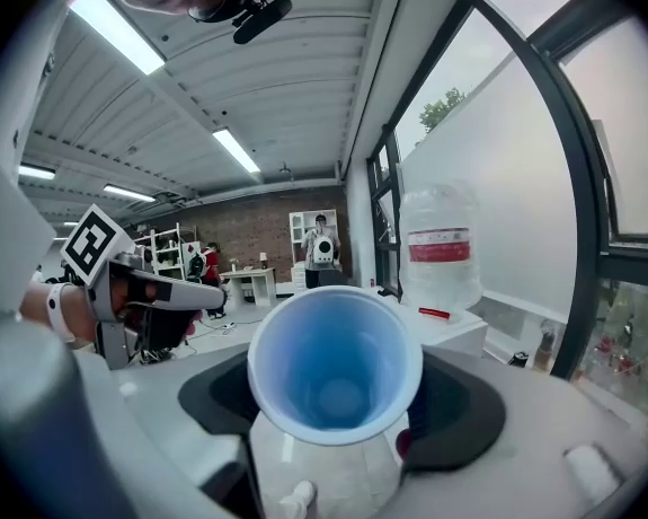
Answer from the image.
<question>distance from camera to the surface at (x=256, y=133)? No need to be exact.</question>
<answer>2.1 m, roughly.</answer>
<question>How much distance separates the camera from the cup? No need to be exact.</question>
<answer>Around 0.1 m.</answer>
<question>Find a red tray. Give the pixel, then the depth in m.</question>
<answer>I can't spot any red tray.</answer>
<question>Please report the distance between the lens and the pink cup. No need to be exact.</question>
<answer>This photo doesn't show any pink cup.</answer>
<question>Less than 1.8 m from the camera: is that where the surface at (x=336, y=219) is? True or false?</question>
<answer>false</answer>
